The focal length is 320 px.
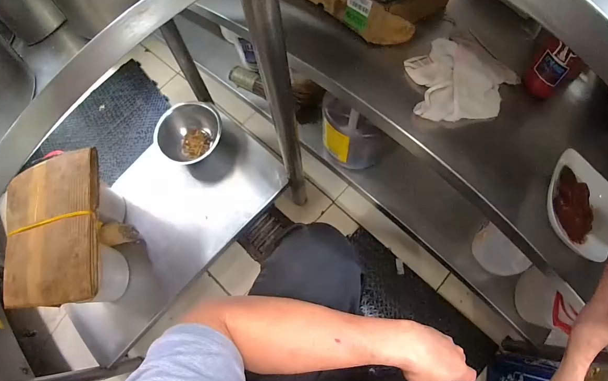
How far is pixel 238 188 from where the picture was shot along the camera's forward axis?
0.760m

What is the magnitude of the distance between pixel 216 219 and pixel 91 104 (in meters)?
0.940

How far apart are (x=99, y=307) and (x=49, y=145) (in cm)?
88.7

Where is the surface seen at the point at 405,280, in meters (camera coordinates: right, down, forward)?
(0.286, 0.250, 0.849)

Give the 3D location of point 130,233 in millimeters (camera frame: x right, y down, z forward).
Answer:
(-408, 97, 672)

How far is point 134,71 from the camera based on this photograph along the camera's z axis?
1.198 m

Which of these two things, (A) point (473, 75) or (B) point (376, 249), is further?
(B) point (376, 249)

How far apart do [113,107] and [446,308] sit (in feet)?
4.561

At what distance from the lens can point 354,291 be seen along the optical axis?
0.390m

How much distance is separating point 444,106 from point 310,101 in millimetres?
418

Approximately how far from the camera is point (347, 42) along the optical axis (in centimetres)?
50.2

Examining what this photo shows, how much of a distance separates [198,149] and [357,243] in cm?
50.0

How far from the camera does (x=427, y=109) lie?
1.397ft

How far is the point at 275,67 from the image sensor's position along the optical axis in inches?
14.67

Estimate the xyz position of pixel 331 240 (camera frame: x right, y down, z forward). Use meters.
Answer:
(0.035, 0.064, 0.411)

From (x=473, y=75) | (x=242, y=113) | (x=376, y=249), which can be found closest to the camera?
(x=473, y=75)

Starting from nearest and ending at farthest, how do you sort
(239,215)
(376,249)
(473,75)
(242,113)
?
(473,75) < (239,215) < (376,249) < (242,113)

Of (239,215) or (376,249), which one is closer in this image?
(239,215)

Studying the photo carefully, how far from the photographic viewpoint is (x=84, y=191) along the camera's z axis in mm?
493

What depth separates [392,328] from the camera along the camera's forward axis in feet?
1.017

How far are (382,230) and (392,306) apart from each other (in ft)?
0.724

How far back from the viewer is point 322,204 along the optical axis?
37.29 inches

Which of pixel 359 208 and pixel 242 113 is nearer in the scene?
pixel 359 208
